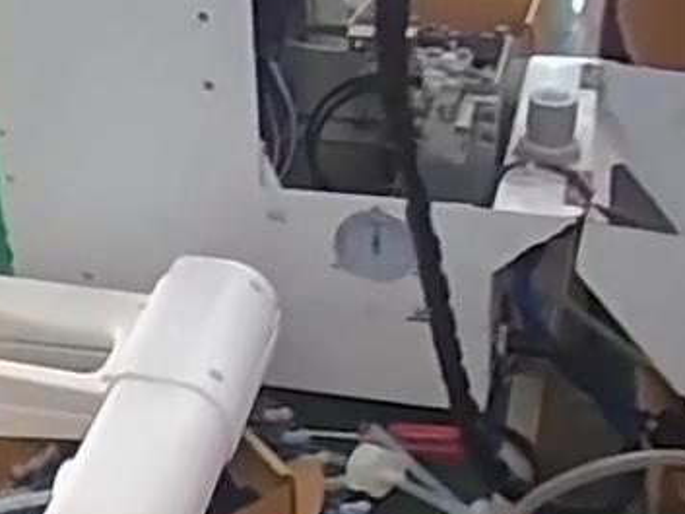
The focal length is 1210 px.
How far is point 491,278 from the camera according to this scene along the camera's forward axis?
0.70m

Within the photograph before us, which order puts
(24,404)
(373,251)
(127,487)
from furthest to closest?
1. (373,251)
2. (24,404)
3. (127,487)

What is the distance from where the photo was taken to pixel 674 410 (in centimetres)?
77.3

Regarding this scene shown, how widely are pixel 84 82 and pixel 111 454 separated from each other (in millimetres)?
236

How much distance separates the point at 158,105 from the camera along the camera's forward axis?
2.253 ft

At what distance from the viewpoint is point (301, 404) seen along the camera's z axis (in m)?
0.75

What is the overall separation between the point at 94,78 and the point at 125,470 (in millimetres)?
244

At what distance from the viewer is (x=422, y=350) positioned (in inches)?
28.82

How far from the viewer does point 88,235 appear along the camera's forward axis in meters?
0.74

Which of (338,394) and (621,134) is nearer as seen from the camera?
(338,394)

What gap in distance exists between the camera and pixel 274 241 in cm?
71.3

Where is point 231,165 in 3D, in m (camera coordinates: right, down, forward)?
(-0.064, -0.052, 0.693)

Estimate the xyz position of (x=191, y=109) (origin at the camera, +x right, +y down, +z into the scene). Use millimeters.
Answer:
(-85, -83, 678)

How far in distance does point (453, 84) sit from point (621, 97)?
0.659 ft

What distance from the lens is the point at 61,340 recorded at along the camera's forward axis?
66.1 centimetres

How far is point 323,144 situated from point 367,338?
0.416ft

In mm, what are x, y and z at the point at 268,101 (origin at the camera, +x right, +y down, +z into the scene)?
(-46, -97, 755)

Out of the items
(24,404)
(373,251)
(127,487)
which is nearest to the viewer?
(127,487)

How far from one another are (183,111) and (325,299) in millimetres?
143

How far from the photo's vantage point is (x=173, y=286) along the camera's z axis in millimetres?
664

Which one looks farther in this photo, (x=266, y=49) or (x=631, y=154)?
(x=631, y=154)

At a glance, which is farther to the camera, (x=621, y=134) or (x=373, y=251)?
(x=621, y=134)

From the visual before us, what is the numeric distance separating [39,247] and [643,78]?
424 millimetres
